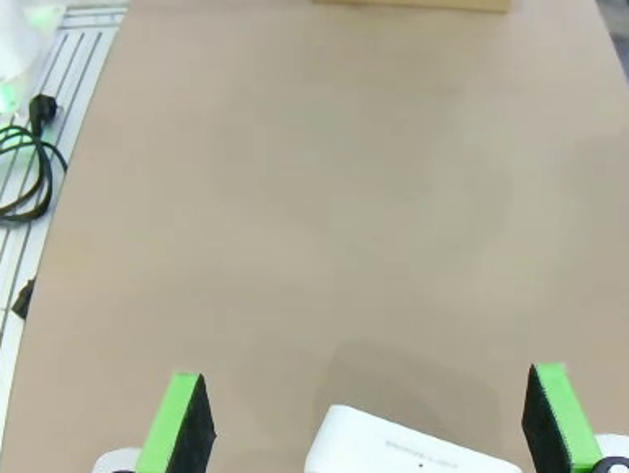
Estimate depth: point 321,17. Use cm.
66.1 centimetres

Checking: how far is point 590,265 from my camera right now? Use cm.
49.1 centimetres

Find the distance between point 504,362 and the camera. Use cm.
45.1 centimetres

what's the gap in depth from point 263,269 to point 605,112
Use cm.
8.3 centimetres

Check: point 510,313 nearer than 100 centimetres to camera?
Yes

